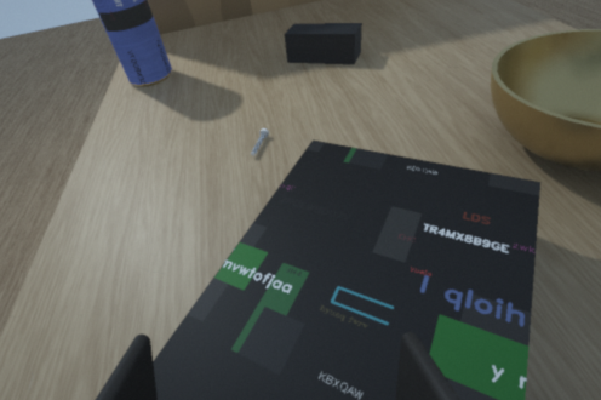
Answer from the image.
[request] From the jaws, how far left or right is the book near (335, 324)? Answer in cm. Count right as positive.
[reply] +2.4
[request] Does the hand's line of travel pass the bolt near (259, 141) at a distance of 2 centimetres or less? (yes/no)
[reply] No.
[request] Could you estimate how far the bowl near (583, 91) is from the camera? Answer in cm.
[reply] 24.9
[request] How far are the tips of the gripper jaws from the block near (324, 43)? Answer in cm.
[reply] 34.8
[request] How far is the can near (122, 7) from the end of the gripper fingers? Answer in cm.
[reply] 37.9
